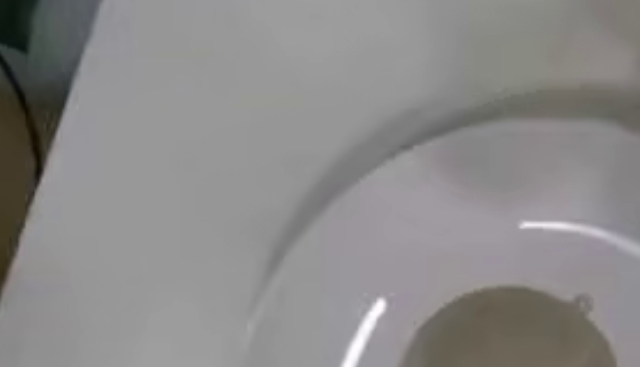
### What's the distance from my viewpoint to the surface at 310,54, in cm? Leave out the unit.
40.0

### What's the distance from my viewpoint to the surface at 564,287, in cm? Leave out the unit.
36.6

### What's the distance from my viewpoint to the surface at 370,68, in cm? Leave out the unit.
39.4

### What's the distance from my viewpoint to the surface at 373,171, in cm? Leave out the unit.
37.1

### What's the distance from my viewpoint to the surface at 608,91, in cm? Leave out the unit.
37.0

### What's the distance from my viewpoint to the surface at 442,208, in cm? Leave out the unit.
37.1

